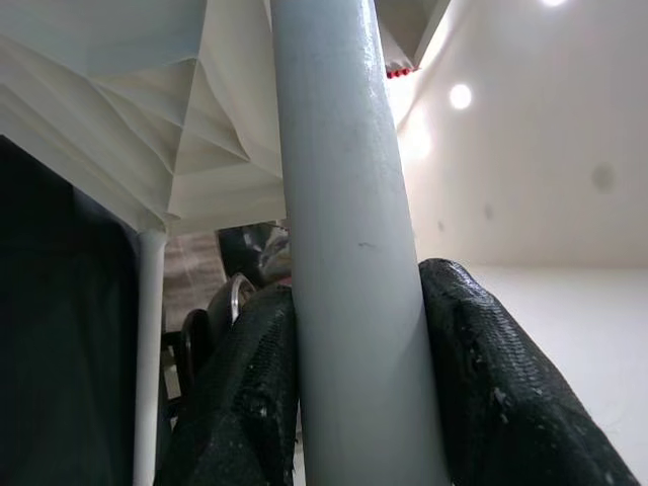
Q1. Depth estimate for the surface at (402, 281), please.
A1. 80 mm

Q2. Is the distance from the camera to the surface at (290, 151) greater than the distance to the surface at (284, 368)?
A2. yes

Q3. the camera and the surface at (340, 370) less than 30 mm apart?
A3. no

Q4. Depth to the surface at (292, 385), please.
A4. 75 mm

